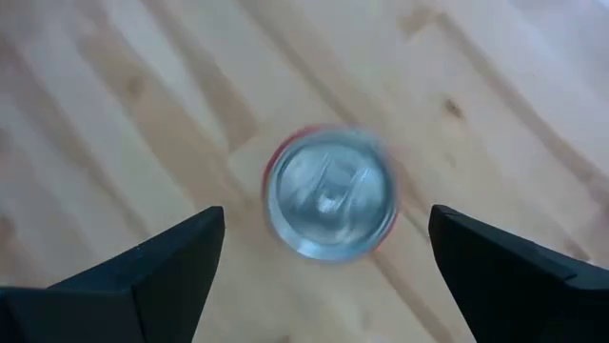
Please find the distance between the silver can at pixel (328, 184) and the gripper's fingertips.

~1.0 in

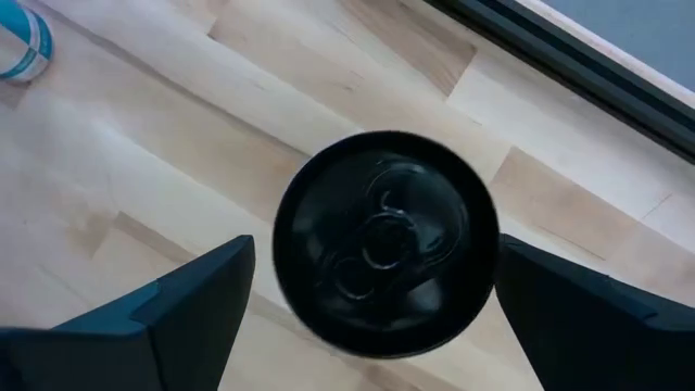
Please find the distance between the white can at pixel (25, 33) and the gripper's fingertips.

~10.5 in

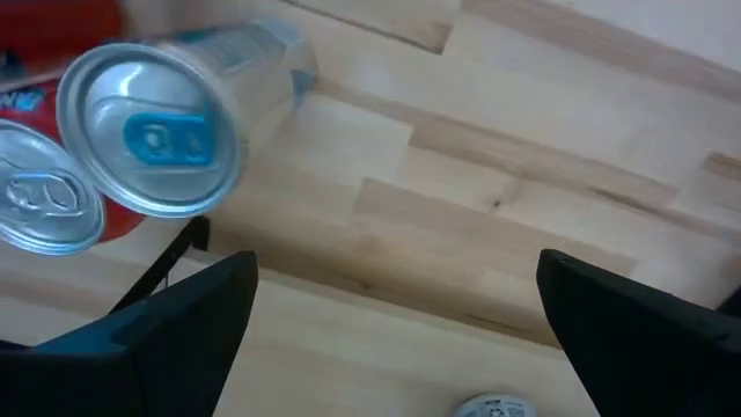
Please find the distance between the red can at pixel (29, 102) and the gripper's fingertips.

~5.5 in

